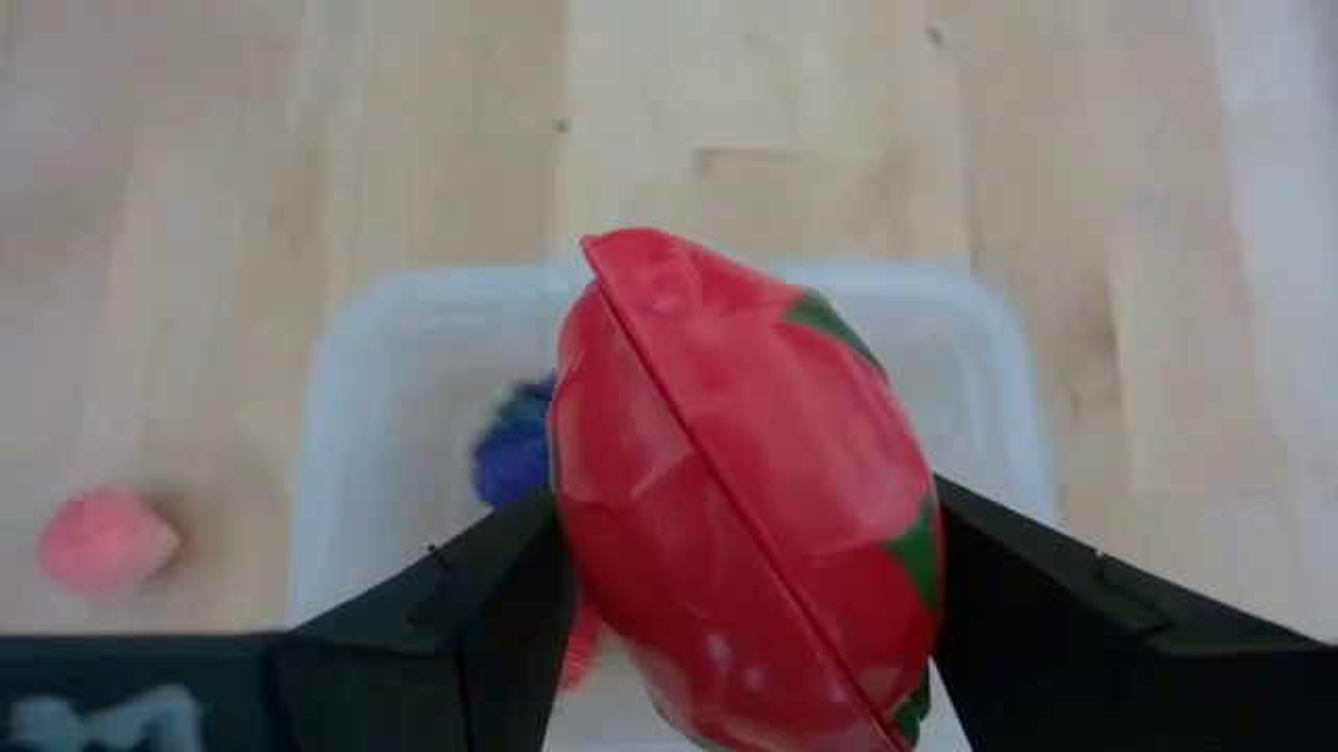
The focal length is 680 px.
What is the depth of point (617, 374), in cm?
7.5
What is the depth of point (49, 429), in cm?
20.5
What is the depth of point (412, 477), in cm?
20.6
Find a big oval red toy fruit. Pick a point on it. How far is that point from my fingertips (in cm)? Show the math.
Where the fingertips would meet: pixel (737, 493), depth ≈ 10.9 cm
Big oval red toy fruit: pixel (745, 483), depth ≈ 6.8 cm
Forward = object depth − fingertip depth = 6.8 − 10.9 = -4.1 cm
Right of the fingertips ≈ -0.3 cm
Down from the fingertips ≈ -0.8 cm
Total distance = √(forward² + right² + down²) = √((-4.1)² + (-0.3)² + (-0.8)²) = 4.2 cm
